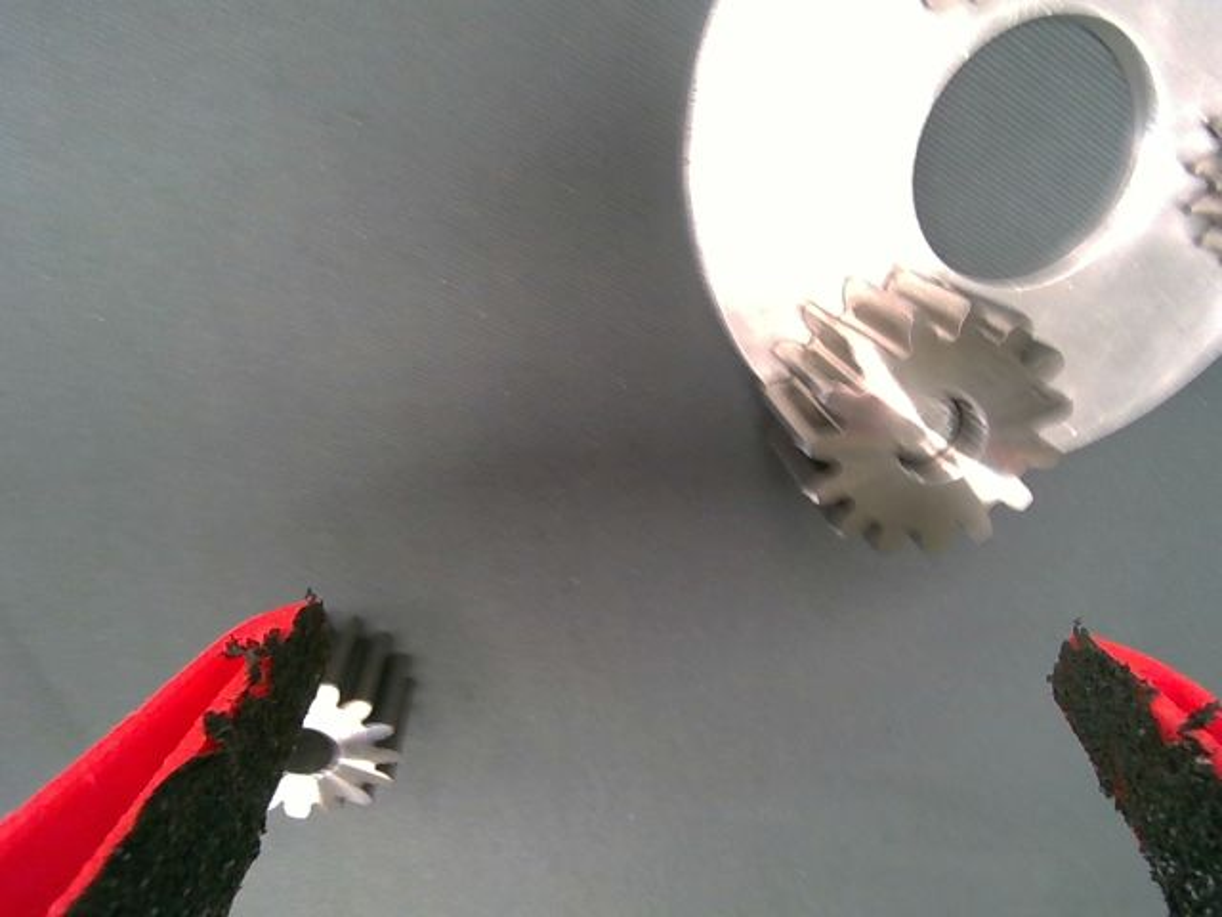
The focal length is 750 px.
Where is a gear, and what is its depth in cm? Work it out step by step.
Pixel: (913, 402)
Endpoints: (789, 370), (1046, 467)
Apparent size = √((1046 - 789)² + (467 - 370)²) = 275 px
Actual size ≈ 5.4 cm
Distance = focal length · actual size / apparent size = 750 · 5.4 / 275 = 14.7 cm
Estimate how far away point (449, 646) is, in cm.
19.5
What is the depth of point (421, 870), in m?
0.229
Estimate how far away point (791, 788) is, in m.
0.230
